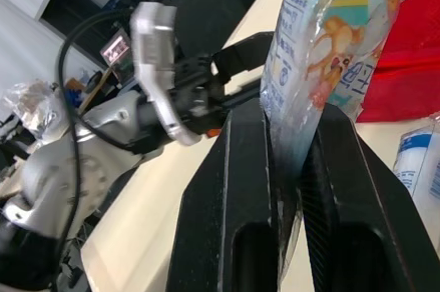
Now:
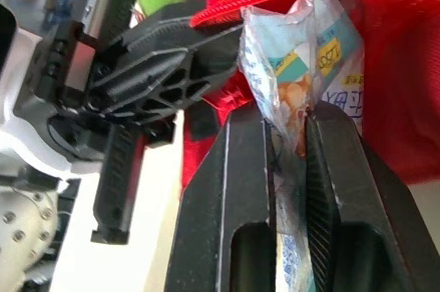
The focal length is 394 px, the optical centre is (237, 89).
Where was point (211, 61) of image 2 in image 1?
moved
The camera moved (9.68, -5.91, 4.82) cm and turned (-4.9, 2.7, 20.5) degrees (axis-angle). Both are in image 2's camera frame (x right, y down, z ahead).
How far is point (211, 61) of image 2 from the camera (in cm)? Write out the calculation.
Same point in image 1: it moved, so can't triangulate
Estimated depth ≈ 11.8 cm
